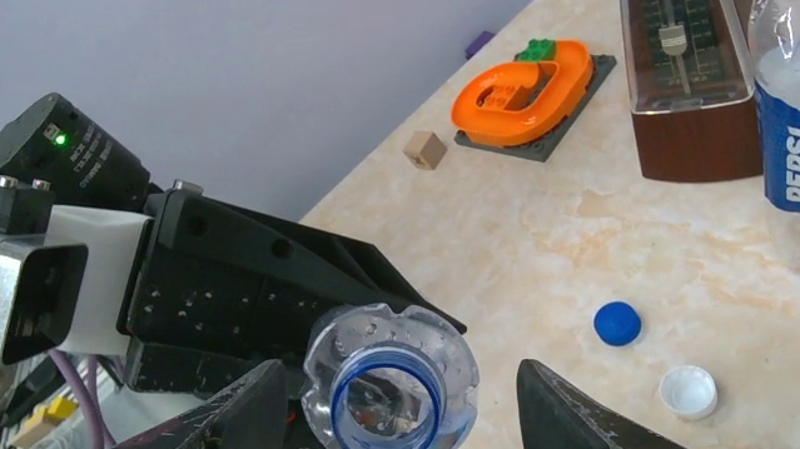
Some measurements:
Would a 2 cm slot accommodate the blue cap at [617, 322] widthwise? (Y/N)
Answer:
N
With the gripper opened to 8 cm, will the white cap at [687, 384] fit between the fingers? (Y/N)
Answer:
Y
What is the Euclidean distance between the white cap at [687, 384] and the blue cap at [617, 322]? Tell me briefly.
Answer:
roughly 6.2 cm
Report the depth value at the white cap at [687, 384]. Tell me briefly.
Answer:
33.0 cm, roughly.
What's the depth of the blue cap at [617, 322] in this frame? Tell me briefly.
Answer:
37.2 cm.
